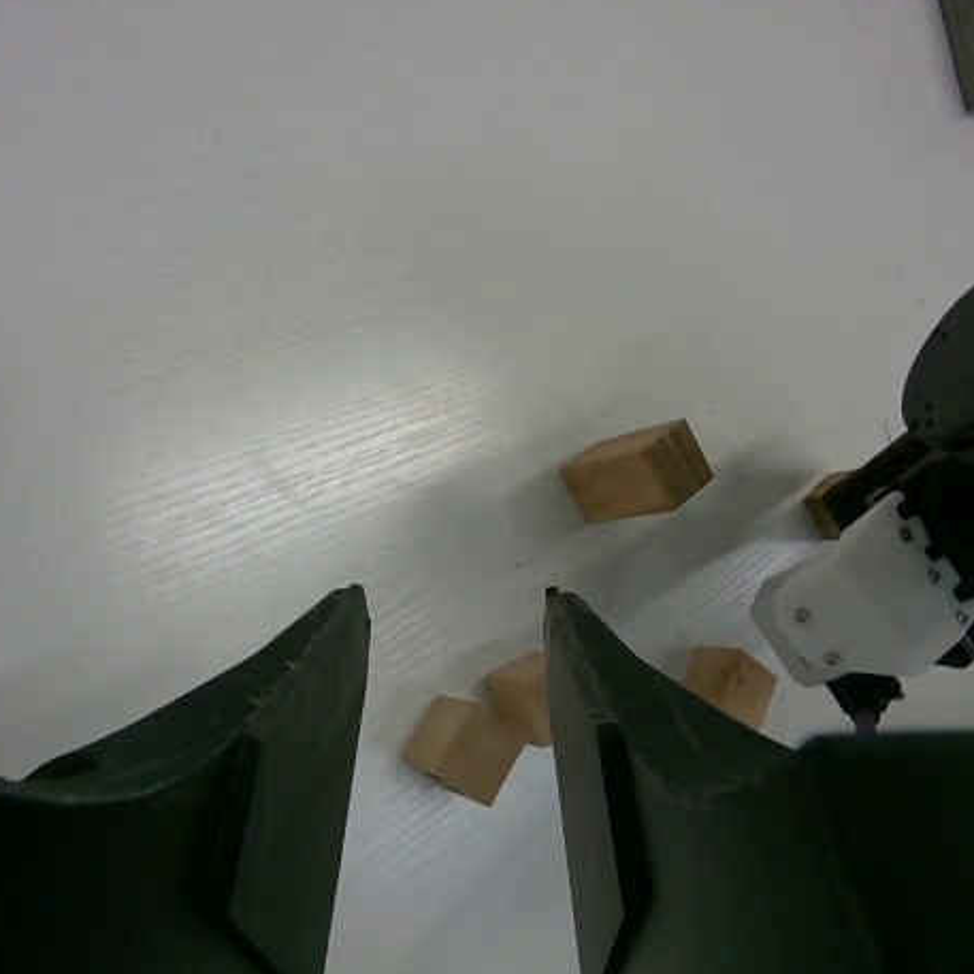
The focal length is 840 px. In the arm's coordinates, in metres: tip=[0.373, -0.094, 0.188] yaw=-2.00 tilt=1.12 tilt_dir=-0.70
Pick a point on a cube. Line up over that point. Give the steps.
Cube: at (644, 472)
Spot straight below the gripper: (234, 634)
Error right in the image ≈ 0.150 m
Error up in the image ≈ 0.066 m
Image right, in the arm's axes = (cos(yaw), sin(yaw)) = (cos(-2.00), sin(-2.00)) = (-0.416, -0.909)
Image up, in the arm's axes = (-sin(yaw), cos(yaw)) = (0.909, -0.416)
Move = error right × image right + error up × image up = 0.150 × (-0.416, -0.909) + 0.066 × (0.909, -0.416) = (-0.002, -0.164) m
Goal = tip + move = (0.373, -0.094) + (-0.002, -0.164) = (0.371, -0.258) m
Distance to move = √((-0.002)² + (-0.164)²) = 0.164 m
Lined up before the move (within 0.02 m)? 0.164 ≥ 0.02, so no
